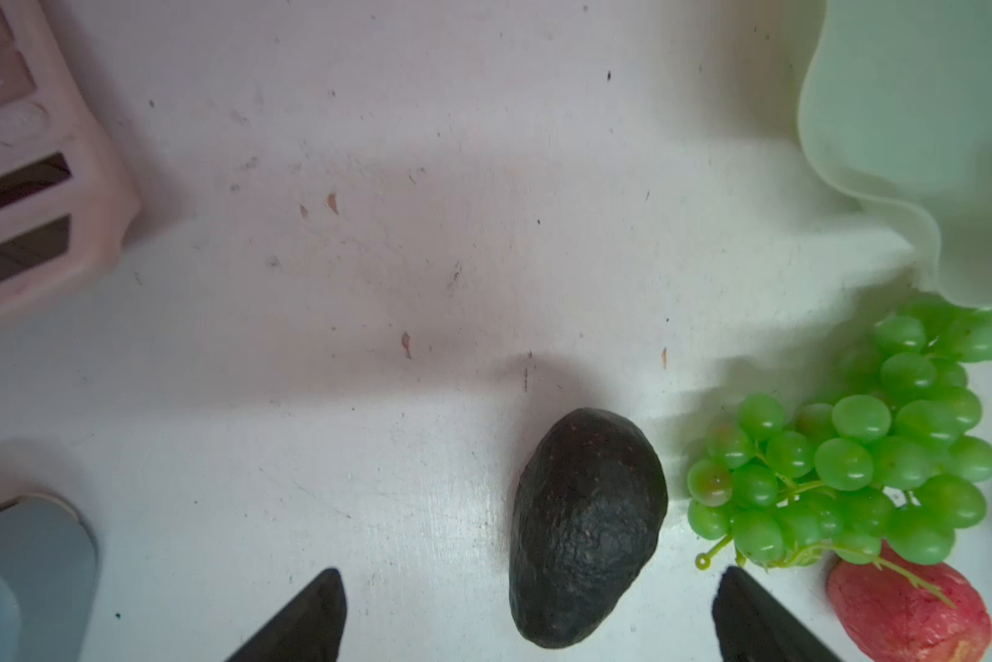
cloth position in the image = no cloth in view
estimated depth of the red apple (metres) = 0.179
pixel of the green grapes = (x=858, y=458)
